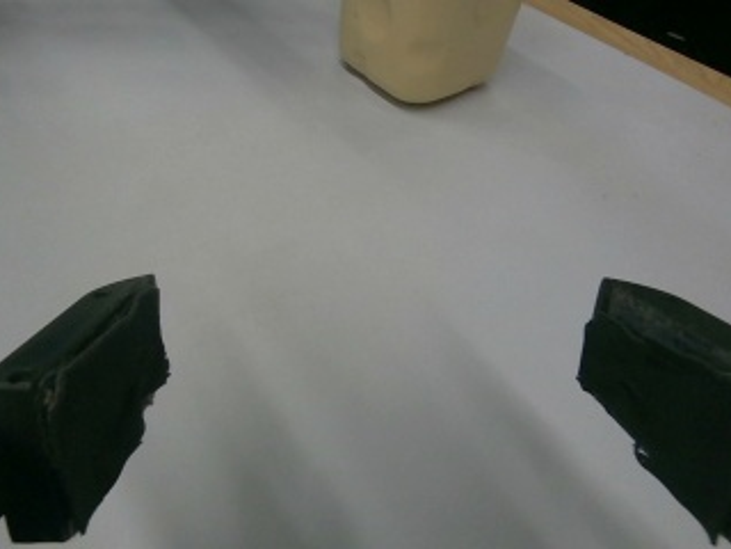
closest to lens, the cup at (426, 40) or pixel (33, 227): pixel (33, 227)
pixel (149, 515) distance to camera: 14.1 cm
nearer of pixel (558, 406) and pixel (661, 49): pixel (558, 406)
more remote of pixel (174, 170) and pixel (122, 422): pixel (174, 170)
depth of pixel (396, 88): 29.0 cm
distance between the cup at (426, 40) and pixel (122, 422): 25.1 cm
